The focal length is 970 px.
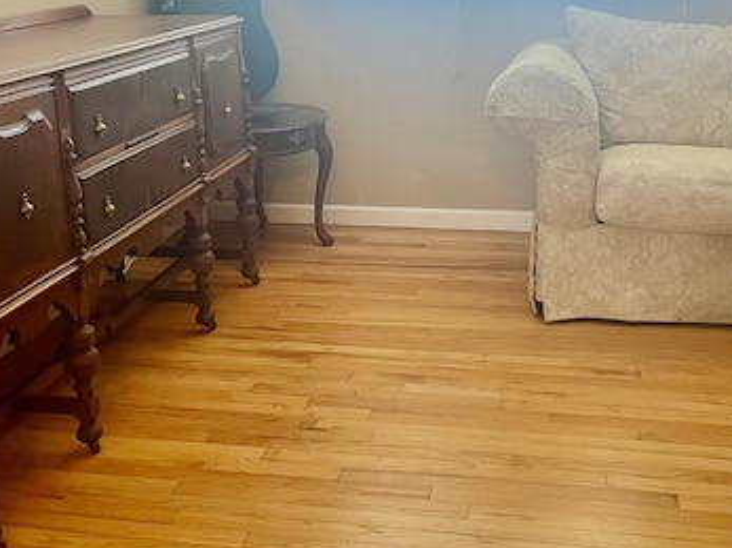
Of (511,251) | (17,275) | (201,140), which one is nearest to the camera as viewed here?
(17,275)

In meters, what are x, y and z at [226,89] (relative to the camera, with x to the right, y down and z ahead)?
(-0.40, -0.53, 2.74)

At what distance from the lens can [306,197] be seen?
3.75m

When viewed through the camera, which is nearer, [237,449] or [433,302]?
[237,449]

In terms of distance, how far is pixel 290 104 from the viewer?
3.58 m

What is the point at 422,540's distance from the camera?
1.84 metres

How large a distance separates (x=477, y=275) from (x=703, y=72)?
37.2 inches

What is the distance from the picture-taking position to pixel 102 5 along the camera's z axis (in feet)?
10.1

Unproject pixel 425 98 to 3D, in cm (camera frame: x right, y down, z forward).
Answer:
(22, -65, 354)

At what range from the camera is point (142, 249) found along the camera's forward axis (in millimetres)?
2276

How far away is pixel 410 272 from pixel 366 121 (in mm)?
716

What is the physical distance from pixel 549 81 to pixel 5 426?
5.26 feet

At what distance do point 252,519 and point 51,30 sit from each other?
4.52 ft

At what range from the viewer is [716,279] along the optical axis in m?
2.66

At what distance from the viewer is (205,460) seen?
2.13m

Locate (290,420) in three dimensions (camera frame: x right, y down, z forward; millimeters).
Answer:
(-175, 337, 2286)

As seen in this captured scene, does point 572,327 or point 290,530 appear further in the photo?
point 572,327

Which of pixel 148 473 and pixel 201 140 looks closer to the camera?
pixel 148 473

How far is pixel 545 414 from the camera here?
7.50 feet

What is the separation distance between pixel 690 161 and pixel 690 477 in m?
0.96

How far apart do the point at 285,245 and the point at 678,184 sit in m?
1.50

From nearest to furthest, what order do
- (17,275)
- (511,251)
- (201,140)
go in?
(17,275) → (201,140) → (511,251)

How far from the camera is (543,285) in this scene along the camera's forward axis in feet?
9.06
